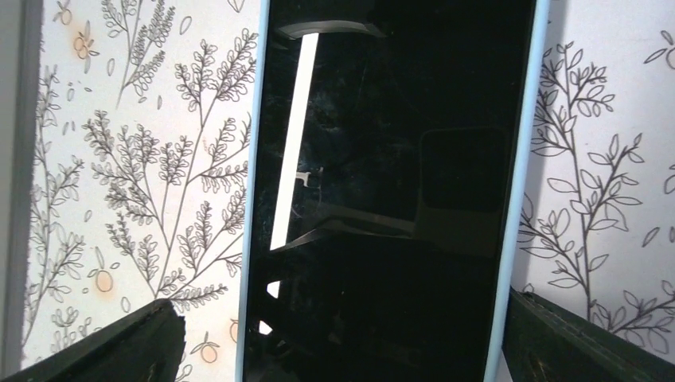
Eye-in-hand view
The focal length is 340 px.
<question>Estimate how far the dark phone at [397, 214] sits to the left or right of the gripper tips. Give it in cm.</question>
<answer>It's 1.5 cm right.</answer>
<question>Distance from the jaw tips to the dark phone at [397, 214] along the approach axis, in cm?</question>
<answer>1.6 cm ahead.</answer>
